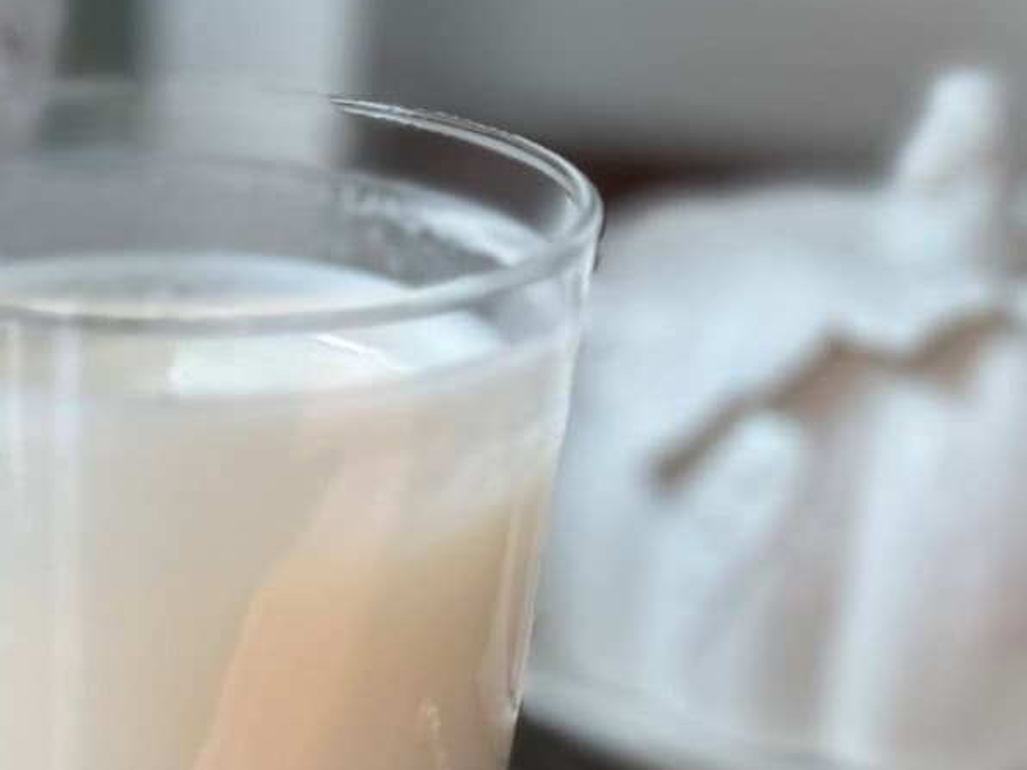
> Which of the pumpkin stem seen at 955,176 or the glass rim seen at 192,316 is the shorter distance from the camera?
The glass rim
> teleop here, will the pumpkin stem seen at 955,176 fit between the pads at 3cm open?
Yes
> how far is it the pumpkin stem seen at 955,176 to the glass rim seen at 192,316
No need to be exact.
About 16cm
